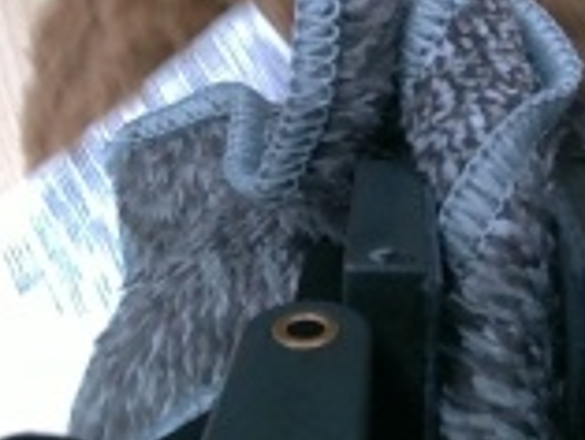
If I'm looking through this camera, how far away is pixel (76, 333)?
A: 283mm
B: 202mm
B: 202mm
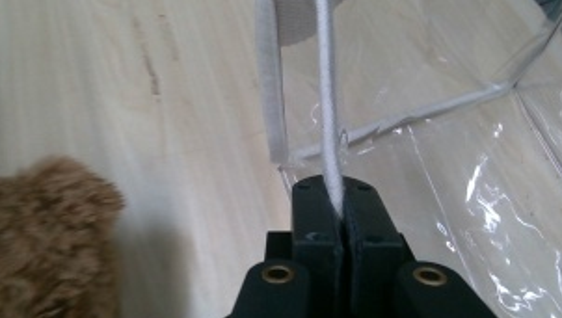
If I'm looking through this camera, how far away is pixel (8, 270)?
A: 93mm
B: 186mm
B: 186mm
